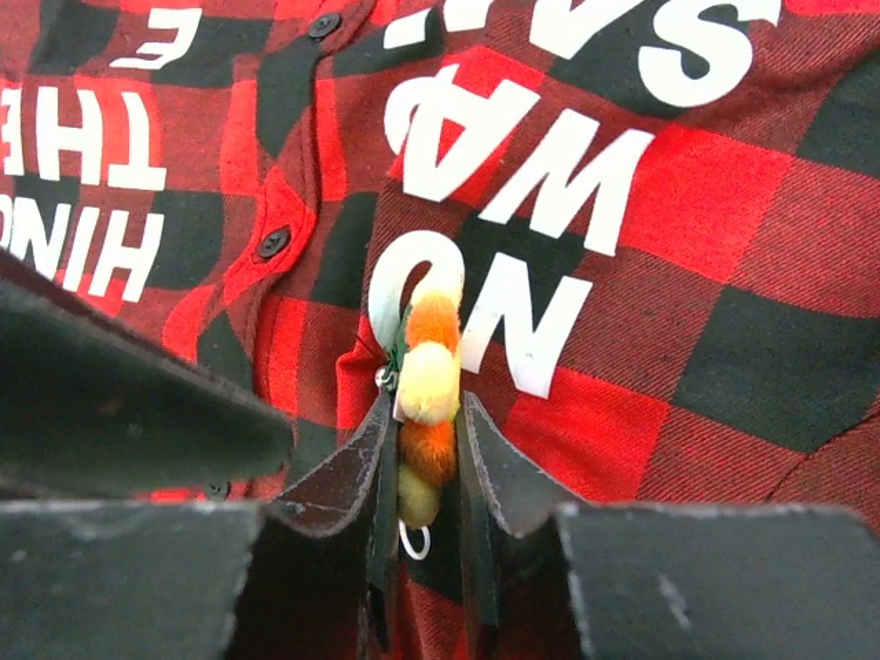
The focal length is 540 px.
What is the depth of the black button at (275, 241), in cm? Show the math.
Physical span: about 1.3 cm
Edges: (260, 256), (288, 229)
Span in the image = sqrt((288 - 260)^2 + (256 - 229)^2) = 39 px
Distance = focal length * physical span / span in the image = 540 * 1.3 / 39 = 18.0 cm
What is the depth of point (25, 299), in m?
0.07
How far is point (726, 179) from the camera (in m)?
0.14
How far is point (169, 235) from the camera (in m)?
0.19
